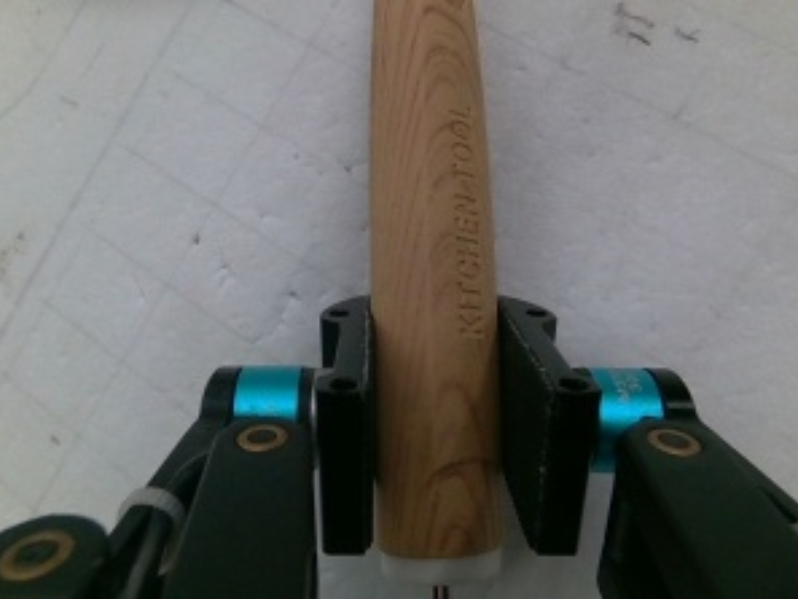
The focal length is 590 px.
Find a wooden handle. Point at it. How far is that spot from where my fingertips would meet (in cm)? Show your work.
Where the fingertips would meet: pixel (426, 360), depth: about 11.4 cm
Wooden handle: pixel (425, 162), depth: about 8.8 cm
Forward = object depth - fingertip depth = 8.8 - 11.4 = -2.6 cm
Right of the fingertips: about -0.2 cm
Down from the fingertips: about -3.2 cm
Distance = sqrt(forward^2 + right^2 + down^2) = sqrt((-2.6)^2 + (-0.2)^2 + (-3.2)^2) = 4.1 cm
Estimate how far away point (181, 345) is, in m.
0.125
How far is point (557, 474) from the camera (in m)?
0.071
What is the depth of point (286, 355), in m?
0.120
